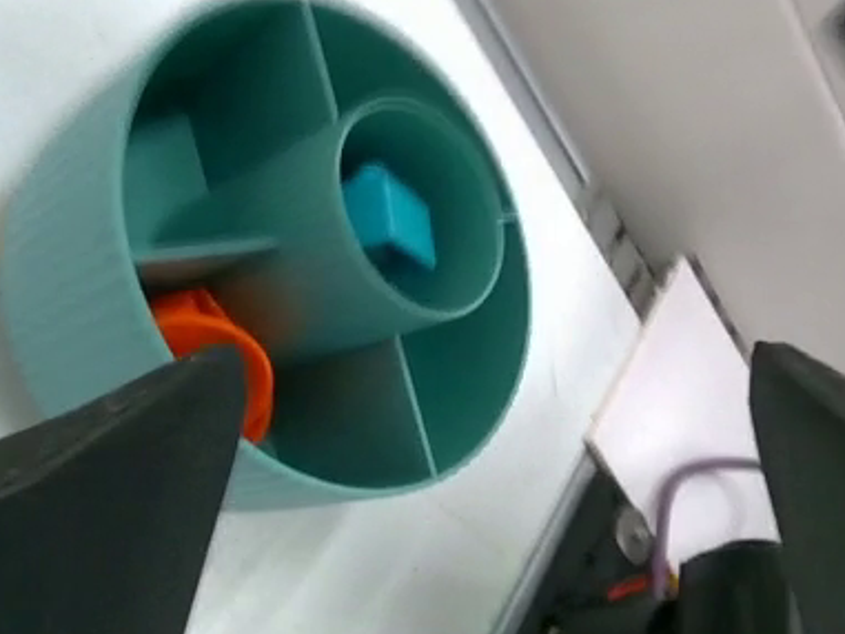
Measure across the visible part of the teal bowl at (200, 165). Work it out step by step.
True size ≈ 15.4 cm
Edge pixels: (53, 139), (521, 369)
Apparent size = √((521 - 53)² + (369 - 139)²) = 521 px
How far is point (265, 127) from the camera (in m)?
0.271
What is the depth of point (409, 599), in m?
0.346
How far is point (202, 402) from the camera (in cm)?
13.1
